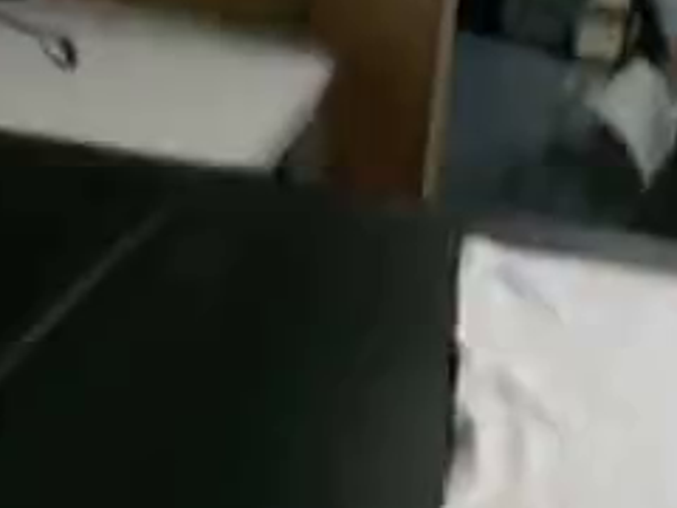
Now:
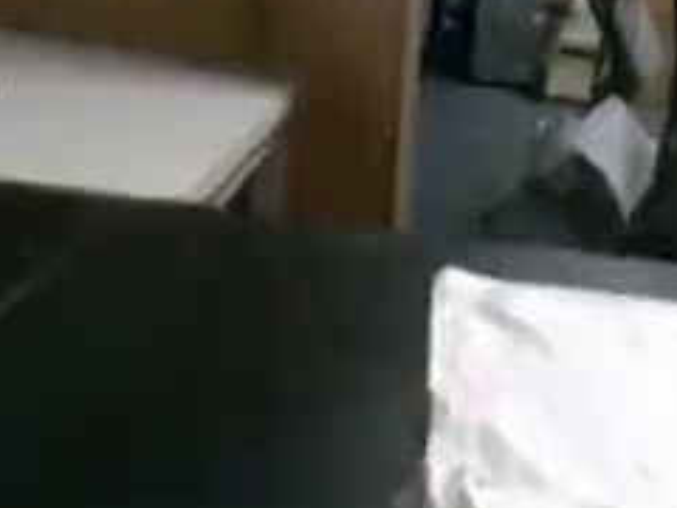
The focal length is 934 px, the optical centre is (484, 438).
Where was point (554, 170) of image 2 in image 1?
[578, 131]
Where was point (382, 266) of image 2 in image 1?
[416, 236]
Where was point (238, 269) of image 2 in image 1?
[297, 233]
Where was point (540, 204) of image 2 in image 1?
[562, 165]
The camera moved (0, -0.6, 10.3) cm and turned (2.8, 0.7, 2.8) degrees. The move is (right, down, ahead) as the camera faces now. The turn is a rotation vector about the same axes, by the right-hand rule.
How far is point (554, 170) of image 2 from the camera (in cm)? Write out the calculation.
Match in image 1: (578, 131)
Lens distortion: small
Without the rotation = (578, 131) rotated by (-2.8, -0.7, -2.8) degrees = (551, 177)
Disparity in y = 177 - 170 = 7 px, too small to triangulate
Depth by eye: about 404.2 cm
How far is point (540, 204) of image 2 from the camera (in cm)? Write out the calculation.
Match in image 1: (562, 165)
Lens distortion: small
Without the rotation = (562, 165) rotated by (-2.8, -0.7, -2.8) degrees = (537, 211)
Disparity in y = 211 - 204 = 7 px, too small to triangulate
Depth by eye: about 374.4 cm
